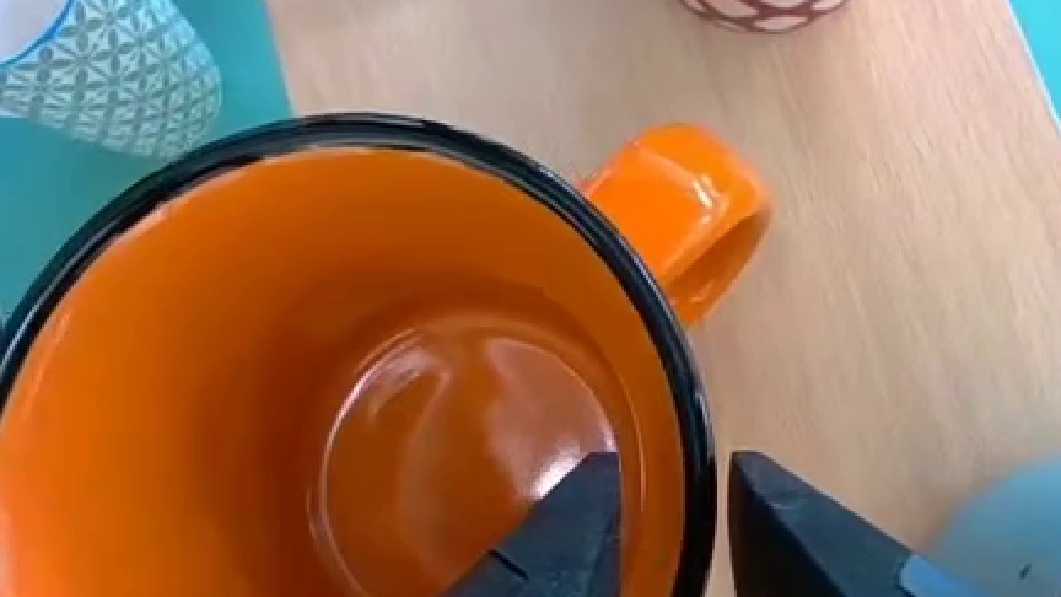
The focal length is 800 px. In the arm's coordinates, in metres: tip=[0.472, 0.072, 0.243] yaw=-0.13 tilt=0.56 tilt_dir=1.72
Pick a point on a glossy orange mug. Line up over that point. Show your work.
Glossy orange mug: pixel (325, 413)
Going straight down, the gripper lands at: (689, 498)
Gap right in the picture ≈ -0.080 m
Gap up in the picture ≈ 0.018 m
Picture right, in the arm's axes = (cos(yaw), sin(yaw)) = (cos(-0.13), sin(-0.13)) = (0.992, -0.130)
Picture up, in the arm's axes = (-sin(yaw), cos(yaw)) = (0.130, 0.992)
Move = gap right · picture right + gap up · picture up = -0.080 · (0.992, -0.130) + 0.018 · (0.130, 0.992) = (-0.077, 0.028) m
New position = tip + move = (0.472, 0.072) + (-0.077, 0.028) = (0.395, 0.100) m
Distance to move = √((-0.077)² + 0.028²) = 0.082 m
Lined up before moving (within 0.02 m)? 0.082 ≥ 0.02, so no
